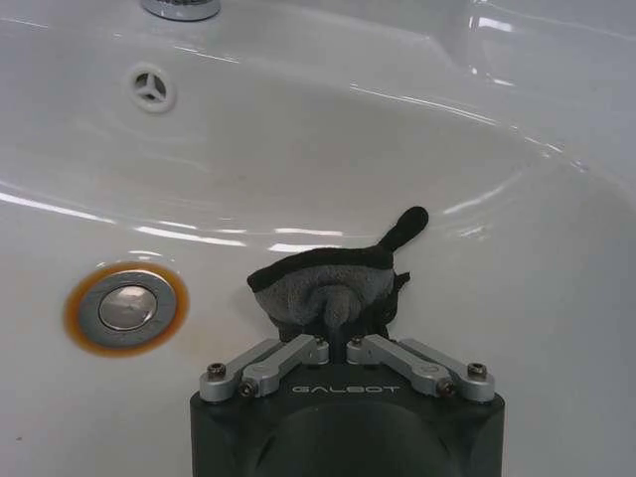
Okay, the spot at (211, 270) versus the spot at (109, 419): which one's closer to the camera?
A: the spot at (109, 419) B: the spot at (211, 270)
A
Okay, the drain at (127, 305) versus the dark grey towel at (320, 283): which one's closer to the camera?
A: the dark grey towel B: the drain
A
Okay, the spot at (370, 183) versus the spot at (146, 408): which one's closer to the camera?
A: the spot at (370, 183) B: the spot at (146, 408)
B
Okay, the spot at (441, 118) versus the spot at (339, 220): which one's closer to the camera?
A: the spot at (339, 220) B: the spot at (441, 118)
B
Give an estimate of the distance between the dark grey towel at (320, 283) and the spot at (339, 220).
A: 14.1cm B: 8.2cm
B
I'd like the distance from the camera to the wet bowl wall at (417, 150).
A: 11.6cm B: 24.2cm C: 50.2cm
B
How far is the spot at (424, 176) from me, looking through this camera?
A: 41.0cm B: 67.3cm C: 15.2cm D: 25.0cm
D
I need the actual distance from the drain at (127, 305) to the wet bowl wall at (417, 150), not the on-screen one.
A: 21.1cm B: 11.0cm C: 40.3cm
A
